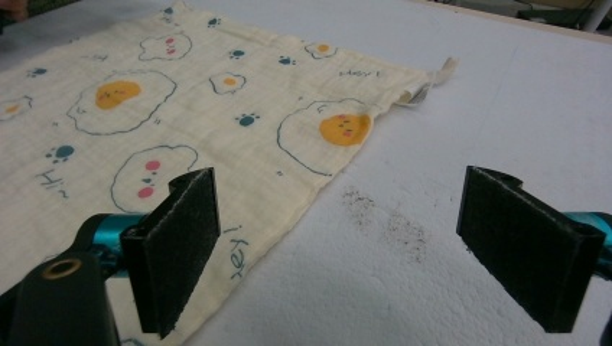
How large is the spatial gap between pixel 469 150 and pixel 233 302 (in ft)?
0.532

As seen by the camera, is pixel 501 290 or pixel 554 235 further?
pixel 501 290

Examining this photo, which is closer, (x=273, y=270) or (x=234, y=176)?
(x=273, y=270)

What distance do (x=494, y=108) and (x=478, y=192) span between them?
16.7cm

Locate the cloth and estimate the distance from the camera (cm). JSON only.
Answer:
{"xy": [181, 92], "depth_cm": 24.4}

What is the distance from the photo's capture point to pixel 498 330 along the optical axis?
12.6 cm

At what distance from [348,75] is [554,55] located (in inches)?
7.30

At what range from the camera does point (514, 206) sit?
2.95 inches

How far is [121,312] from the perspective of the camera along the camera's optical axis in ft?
0.429

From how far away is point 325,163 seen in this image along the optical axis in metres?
0.190

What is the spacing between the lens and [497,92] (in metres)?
0.237

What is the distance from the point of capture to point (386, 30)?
0.310 meters

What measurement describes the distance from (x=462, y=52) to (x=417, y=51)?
39mm

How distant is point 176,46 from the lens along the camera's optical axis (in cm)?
29.8

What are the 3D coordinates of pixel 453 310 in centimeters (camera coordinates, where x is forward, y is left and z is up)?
(13.1, -6.2, -5.8)

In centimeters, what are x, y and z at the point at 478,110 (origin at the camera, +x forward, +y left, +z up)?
(22.3, -12.3, 4.4)

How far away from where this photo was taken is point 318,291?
137mm
